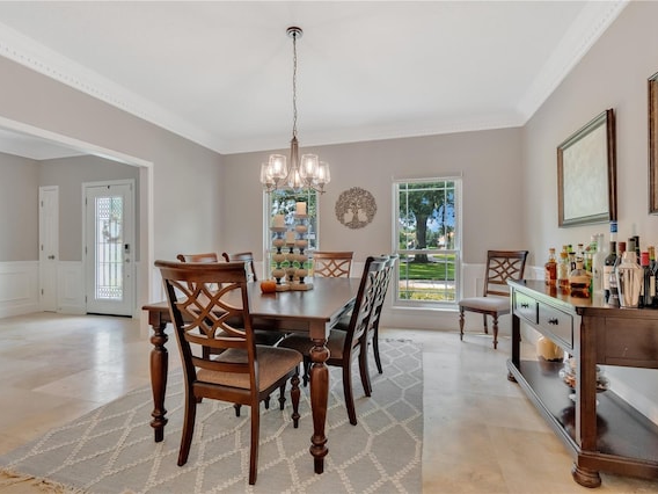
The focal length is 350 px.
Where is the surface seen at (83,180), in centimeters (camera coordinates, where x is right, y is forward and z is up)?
(-380, 536, 103)

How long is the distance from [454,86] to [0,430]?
4315mm

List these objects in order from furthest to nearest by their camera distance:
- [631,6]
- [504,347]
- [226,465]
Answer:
[504,347] → [631,6] → [226,465]

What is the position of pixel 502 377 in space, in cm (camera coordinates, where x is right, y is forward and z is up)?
(137, 281, -103)

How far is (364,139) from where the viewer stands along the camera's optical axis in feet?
15.3

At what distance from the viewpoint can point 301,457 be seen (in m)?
1.76

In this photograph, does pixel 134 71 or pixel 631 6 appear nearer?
pixel 631 6

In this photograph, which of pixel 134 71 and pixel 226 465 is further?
pixel 134 71

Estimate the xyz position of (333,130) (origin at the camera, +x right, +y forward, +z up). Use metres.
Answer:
(0.05, 4.67, 1.55)

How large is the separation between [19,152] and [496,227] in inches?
277

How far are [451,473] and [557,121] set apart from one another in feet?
9.76

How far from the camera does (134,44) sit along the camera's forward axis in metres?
2.67

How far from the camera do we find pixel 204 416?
2172 mm

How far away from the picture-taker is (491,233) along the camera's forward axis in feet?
14.1

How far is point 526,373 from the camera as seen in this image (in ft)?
8.24

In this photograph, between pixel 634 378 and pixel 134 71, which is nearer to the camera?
pixel 634 378

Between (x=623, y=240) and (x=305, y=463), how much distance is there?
220 cm

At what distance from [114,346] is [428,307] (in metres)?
3.65

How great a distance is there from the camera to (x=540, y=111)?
140 inches

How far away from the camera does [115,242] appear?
17.1 feet

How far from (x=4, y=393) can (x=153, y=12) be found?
2857 millimetres

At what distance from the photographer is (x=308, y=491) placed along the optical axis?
152 centimetres

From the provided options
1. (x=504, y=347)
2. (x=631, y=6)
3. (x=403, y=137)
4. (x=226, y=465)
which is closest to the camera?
(x=226, y=465)
